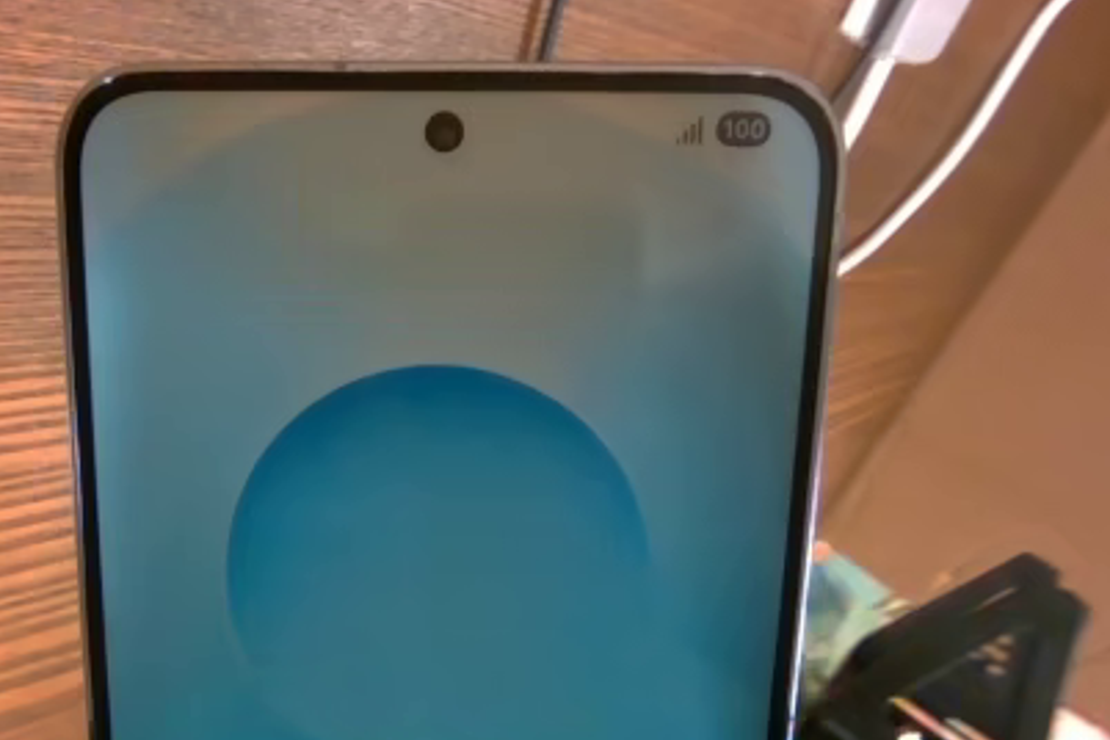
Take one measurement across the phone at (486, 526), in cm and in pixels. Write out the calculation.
Physical span ≈ 6.7 cm
Endpoints: (81, 526), (810, 526)
Span in the image = 810 - 81 = 729 px
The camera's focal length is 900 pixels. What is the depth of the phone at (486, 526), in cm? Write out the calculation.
Distance = focal length · physical span / span in the image = 900 · 6.7 / 729 = 8.3 cm
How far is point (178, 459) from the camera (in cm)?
8.0
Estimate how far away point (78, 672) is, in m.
0.299
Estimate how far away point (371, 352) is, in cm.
7.9
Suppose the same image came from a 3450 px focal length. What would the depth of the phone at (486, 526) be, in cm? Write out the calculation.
Distance = focal length · physical span / span in the image = 3450 · 6.7 / 729 = 31.7 cm
